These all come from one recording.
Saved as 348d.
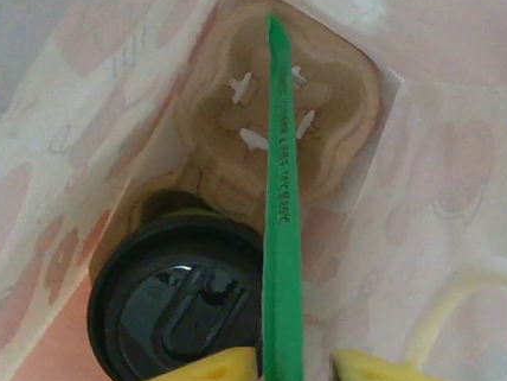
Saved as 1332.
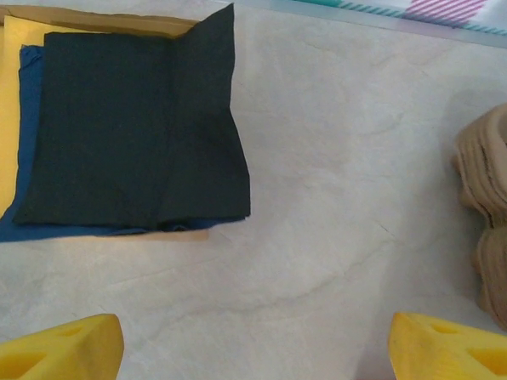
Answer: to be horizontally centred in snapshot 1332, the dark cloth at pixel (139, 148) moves right.
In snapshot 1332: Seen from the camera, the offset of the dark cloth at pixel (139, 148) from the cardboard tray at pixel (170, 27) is 2.2 cm left, 12.3 cm down and 2.5 cm back.
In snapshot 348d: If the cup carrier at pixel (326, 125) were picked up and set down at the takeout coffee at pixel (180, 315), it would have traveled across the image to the left.
